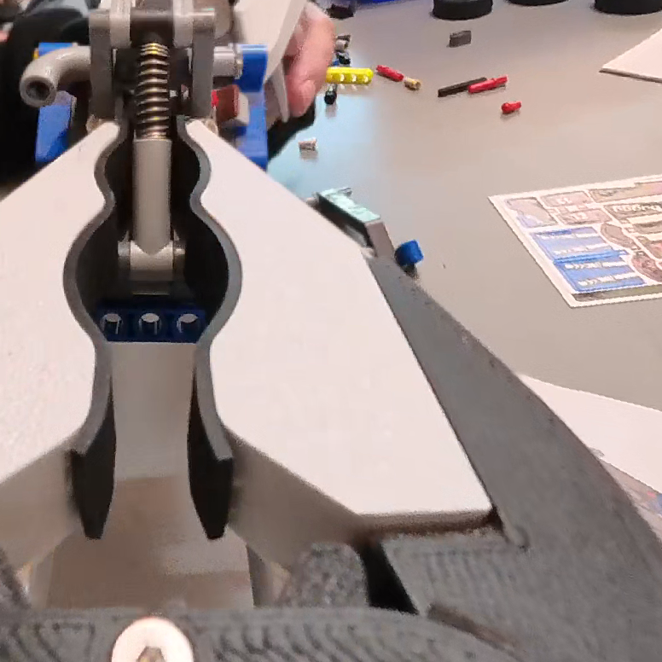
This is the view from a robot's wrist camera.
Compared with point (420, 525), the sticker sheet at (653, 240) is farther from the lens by 242 millimeters.
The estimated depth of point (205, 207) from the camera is 101 millimeters.
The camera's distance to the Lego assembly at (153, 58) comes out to 119 millimeters.
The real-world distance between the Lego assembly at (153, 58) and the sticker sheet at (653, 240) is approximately 250 millimeters.
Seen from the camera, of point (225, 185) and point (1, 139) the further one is point (1, 139).
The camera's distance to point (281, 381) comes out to 80 millimeters.
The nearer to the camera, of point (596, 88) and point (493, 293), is point (493, 293).
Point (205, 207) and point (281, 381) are 34 millimeters apart.
